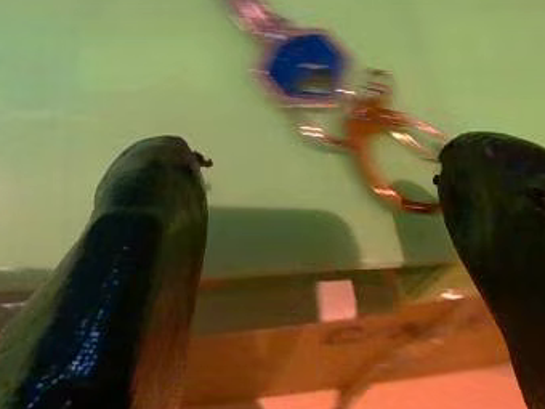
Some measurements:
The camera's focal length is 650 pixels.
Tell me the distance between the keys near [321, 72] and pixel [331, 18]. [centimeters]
Roughly 2.2 cm.
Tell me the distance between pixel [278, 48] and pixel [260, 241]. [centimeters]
Roughly 5.4 cm.
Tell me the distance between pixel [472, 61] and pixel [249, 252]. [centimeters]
Roughly 8.6 cm.
